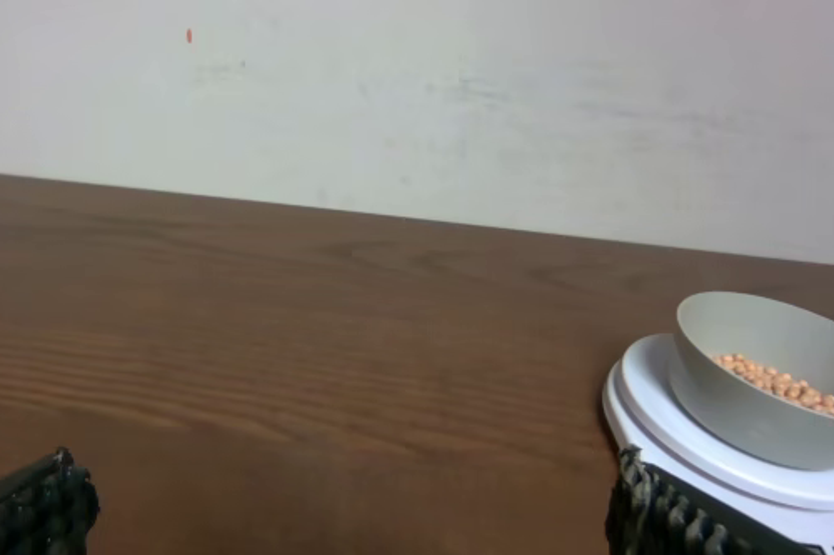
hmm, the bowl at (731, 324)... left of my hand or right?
right
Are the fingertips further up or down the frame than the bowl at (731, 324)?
down
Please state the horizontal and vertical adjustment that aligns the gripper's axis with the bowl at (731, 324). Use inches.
right by 9.4 inches / down by 3.6 inches
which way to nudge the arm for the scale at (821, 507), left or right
right
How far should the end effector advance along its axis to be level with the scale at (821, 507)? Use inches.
5.2 inches
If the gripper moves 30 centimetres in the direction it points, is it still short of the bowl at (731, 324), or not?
no
